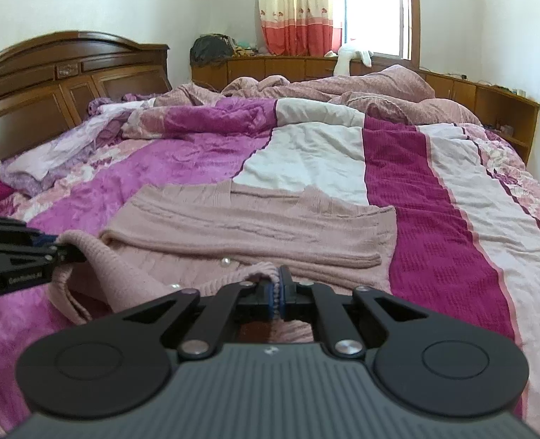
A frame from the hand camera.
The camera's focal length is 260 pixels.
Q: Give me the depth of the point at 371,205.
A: The camera is 42.8 cm from the point at 371,205.
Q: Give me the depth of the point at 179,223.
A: The camera is 39.2 cm from the point at 179,223.
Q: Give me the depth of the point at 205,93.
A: The camera is 104.9 cm from the point at 205,93.
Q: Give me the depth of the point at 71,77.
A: The camera is 101.7 cm from the point at 71,77.
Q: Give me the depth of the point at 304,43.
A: The camera is 216.9 cm from the point at 304,43.
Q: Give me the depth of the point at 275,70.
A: The camera is 221.4 cm from the point at 275,70.
